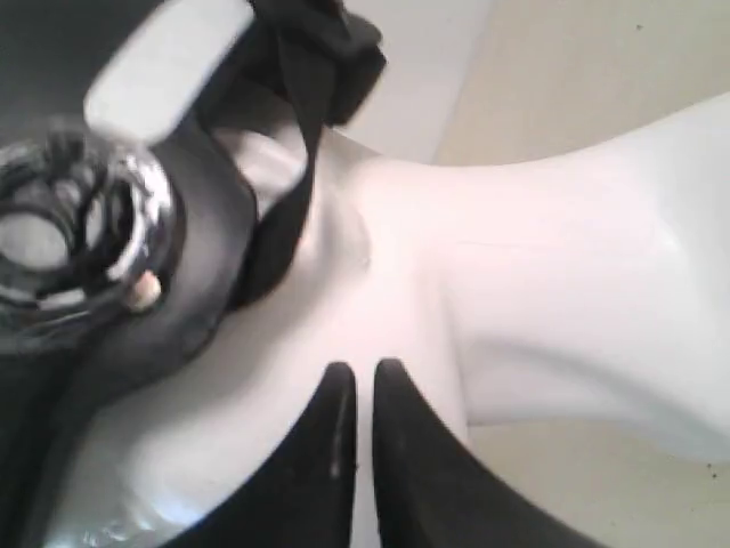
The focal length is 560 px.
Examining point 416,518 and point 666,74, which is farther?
point 666,74

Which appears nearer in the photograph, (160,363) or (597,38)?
(160,363)

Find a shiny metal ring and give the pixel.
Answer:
(80, 240)

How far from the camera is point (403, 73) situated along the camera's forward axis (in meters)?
0.695

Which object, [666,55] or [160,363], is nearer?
[160,363]

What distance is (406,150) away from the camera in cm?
82.8

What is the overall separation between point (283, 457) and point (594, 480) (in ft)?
1.341

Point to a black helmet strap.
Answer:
(278, 242)

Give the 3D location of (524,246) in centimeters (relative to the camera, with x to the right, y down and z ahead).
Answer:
(5.3, -0.2, 18.5)

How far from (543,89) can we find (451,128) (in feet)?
0.865

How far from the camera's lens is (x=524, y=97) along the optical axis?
579 mm

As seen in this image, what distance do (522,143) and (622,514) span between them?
13.73 inches

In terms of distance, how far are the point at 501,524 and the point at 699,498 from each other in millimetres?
318

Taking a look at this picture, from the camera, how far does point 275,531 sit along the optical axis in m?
0.063

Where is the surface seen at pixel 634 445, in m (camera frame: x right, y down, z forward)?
(0.179, 0.128, 0.374)

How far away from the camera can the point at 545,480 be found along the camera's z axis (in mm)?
495

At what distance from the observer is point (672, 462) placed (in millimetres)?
337

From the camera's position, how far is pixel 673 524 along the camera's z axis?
1.092 feet

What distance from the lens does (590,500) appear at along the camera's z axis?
16.76 inches
